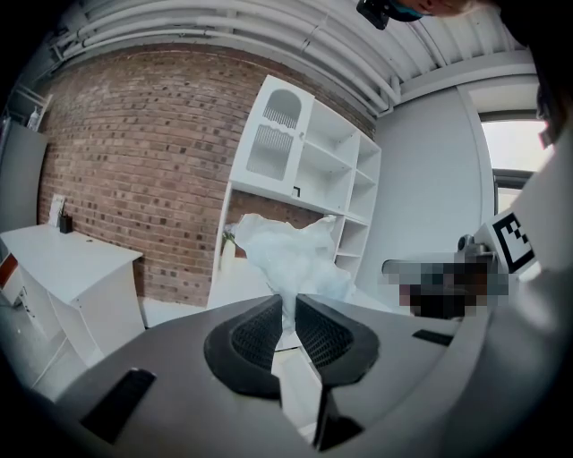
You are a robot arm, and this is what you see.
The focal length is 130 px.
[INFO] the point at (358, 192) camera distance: 1.034 metres
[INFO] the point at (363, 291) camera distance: 1.137 metres
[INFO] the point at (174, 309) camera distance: 0.706 metres
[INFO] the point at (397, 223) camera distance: 0.979 metres
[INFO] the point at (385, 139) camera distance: 1.117 metres
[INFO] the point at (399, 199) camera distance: 0.978 metres
